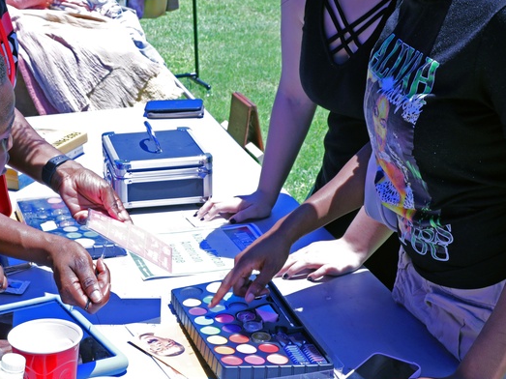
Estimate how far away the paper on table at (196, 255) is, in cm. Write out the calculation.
Opposite edges: (132, 253), (257, 238)
Real size across the line of sight ≈ 33.4 cm
Size in the image = √((257 - 132)² + (253 - 238)²) = 126 px
Focal length ≈ 840 px
Distance from the camera = focal length · real size / size in the image = 840 · 33.4 / 126 = 222.7 cm
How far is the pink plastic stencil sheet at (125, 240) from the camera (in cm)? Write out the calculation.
Opposite edges: (87, 214), (172, 259)
Real size across the line of sight ≈ 22.8 cm
Size in the image = √((172 - 87)² + (259 - 214)²) = 96 px
Distance from the camera = focal length · real size / size in the image = 840 · 22.8 / 96 = 199.5 cm
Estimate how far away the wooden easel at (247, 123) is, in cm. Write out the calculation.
Opposite edges: (239, 92), (253, 157)
Real size across the line of sight ≈ 28.3 cm
Size in the image = √((253 - 239)² + (157 - 92)²) = 66 px
Distance from the camera = focal length · real size / size in the image = 840 · 28.3 / 66 = 360.2 cm
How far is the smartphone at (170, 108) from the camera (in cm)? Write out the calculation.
Opposite edges: (144, 109), (203, 107)
Real size across the line of sight ≈ 23.7 cm
Size in the image = √((203 - 144)² + (109 - 107)²) = 59 px
Distance from the camera = focal length · real size / size in the image = 840 · 23.7 / 59 = 337.4 cm
